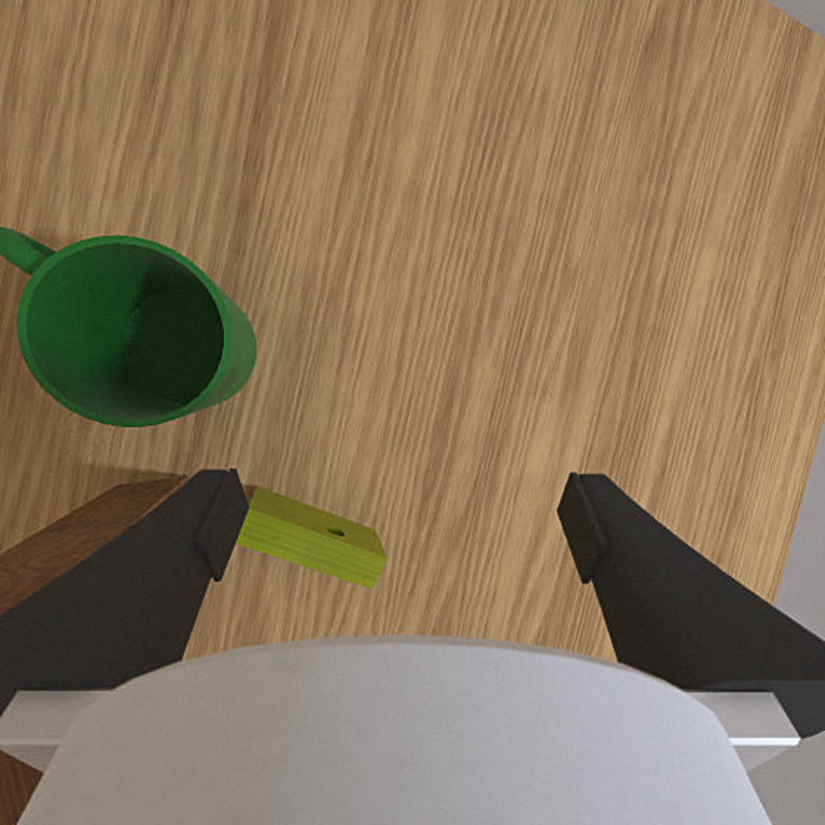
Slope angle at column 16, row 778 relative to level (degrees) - 90°
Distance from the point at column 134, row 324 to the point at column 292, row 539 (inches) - 5.9 in
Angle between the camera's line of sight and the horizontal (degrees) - 75°
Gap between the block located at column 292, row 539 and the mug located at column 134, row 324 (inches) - 2.2 in
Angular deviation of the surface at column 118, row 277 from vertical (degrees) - 0°
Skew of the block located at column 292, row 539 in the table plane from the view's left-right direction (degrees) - 26°
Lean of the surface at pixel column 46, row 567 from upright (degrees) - 0°
